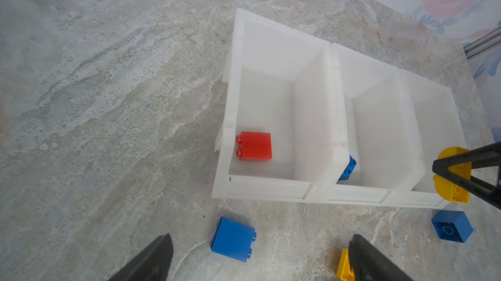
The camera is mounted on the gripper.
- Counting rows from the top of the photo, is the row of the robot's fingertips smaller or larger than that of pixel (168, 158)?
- Larger.
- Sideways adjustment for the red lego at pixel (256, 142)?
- Left: 6 millimeters.
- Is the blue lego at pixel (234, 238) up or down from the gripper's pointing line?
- Down.
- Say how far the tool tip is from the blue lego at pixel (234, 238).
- About 111 millimeters.
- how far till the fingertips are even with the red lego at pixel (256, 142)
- About 136 millimeters.
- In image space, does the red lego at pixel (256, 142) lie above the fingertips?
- Yes.
